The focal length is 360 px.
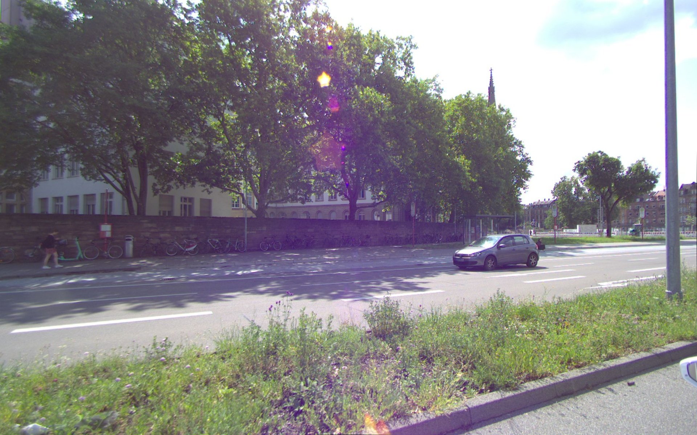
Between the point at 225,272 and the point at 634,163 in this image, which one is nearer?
the point at 225,272

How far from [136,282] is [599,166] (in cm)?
5371

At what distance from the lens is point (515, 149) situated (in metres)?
45.9

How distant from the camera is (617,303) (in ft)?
20.1

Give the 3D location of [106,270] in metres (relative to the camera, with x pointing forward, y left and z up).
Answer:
(14.51, 9.95, -1.98)

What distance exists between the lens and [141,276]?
1322 cm

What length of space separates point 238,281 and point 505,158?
3641 centimetres

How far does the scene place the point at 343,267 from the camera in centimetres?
1575

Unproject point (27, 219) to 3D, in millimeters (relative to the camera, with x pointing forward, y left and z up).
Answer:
(17142, 15503, 27)

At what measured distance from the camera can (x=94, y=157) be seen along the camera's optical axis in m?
16.8

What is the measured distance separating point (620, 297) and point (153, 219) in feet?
70.2

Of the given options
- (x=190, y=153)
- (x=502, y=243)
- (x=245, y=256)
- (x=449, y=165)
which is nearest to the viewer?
(x=502, y=243)

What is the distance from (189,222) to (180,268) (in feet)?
22.5

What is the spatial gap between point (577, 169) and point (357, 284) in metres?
49.2

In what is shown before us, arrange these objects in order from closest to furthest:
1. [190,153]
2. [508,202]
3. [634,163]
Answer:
[190,153] → [634,163] → [508,202]

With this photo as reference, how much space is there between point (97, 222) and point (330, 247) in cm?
1373

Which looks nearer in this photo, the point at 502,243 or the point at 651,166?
the point at 502,243

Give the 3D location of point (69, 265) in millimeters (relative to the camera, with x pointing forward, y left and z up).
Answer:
(14937, 11774, -1825)

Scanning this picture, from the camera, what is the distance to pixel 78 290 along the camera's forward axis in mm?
9613

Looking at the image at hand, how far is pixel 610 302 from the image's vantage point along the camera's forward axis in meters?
6.05

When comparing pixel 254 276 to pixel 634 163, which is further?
pixel 634 163

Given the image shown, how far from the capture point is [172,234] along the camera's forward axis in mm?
20686

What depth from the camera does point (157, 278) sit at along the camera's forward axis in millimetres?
12333
